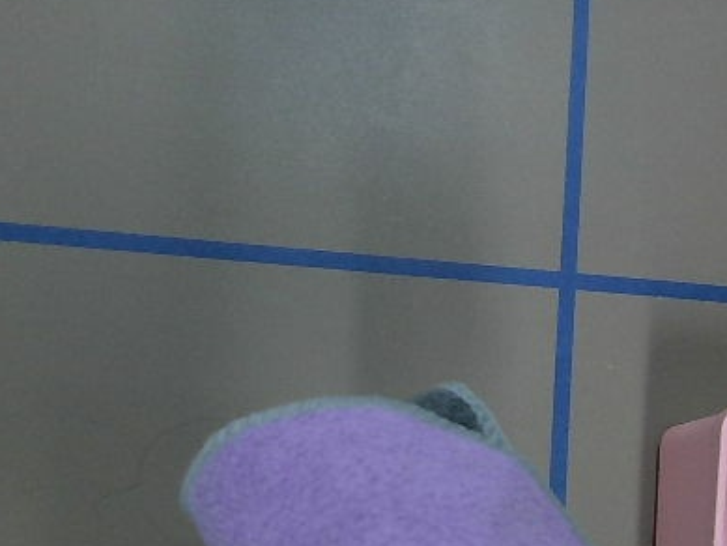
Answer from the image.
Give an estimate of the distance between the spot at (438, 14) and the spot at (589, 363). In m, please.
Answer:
Somewhere around 0.229 m.
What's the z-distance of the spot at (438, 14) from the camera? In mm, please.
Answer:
Close to 528 mm.
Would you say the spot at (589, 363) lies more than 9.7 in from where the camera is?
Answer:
yes
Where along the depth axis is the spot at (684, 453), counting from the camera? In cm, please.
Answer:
The depth is 43.6 cm.
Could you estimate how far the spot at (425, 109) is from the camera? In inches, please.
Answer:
Its depth is about 20.3 in.
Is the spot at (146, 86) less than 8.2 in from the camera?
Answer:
no
